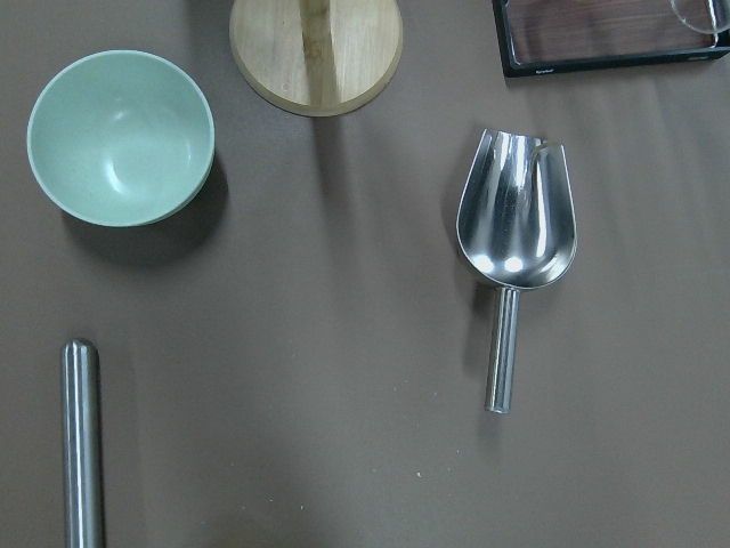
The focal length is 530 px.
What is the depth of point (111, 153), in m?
0.433
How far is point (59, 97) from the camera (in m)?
0.396
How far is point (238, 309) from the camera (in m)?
0.435
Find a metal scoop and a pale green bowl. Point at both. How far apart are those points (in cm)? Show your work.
Metal scoop: at (516, 222), depth ~ 43.6 cm
Pale green bowl: at (122, 134), depth ~ 43.6 cm
Gap across the image ~ 33.3 cm
Depth gap = 43.6 - 43.6 = 0.0 cm
Straight-line distance = sqrt(gap across the image**2 + depth gap**2) = sqrt(33.3**2 + 0.0**2) = 33.3 cm
